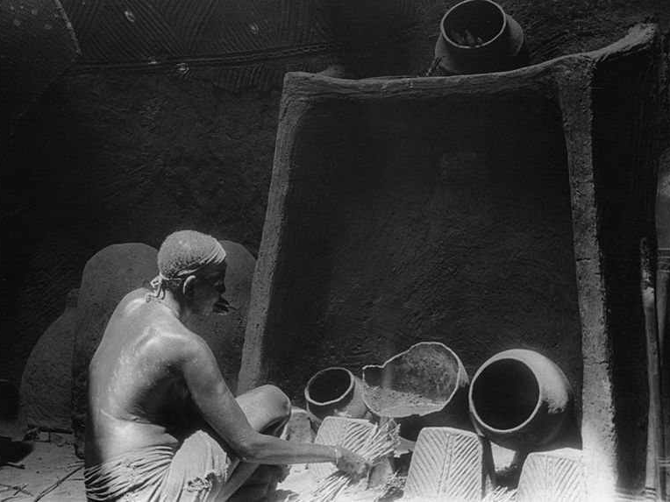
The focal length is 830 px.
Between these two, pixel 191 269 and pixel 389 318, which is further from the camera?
pixel 389 318

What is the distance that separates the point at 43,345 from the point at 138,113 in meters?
1.23

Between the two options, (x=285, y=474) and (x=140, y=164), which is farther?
(x=140, y=164)

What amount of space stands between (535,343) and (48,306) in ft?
8.02

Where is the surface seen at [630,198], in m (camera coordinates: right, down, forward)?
(1.03, -0.18, 2.88)

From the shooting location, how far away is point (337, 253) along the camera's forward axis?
355 cm

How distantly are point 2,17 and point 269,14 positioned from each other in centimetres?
114

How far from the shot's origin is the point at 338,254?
11.6ft

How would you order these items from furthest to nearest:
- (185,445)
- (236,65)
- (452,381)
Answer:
(236,65)
(452,381)
(185,445)

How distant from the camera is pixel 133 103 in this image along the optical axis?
4.20 meters

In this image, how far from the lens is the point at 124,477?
2417 millimetres

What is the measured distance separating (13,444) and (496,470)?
210 cm

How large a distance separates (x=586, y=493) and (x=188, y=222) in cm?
233

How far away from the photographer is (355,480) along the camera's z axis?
9.26 feet

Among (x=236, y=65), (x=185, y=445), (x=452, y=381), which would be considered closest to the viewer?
(x=185, y=445)

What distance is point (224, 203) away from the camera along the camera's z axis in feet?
13.6

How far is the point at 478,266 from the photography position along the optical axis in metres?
3.45

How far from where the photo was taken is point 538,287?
10.9 ft

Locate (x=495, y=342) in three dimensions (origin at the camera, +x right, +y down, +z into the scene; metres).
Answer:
(0.66, 0.38, 3.42)

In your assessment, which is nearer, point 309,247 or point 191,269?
point 191,269

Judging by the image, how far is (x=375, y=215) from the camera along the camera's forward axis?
357 centimetres

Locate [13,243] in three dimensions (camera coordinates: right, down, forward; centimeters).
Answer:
(-156, -4, 404)

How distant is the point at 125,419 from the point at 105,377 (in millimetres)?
143
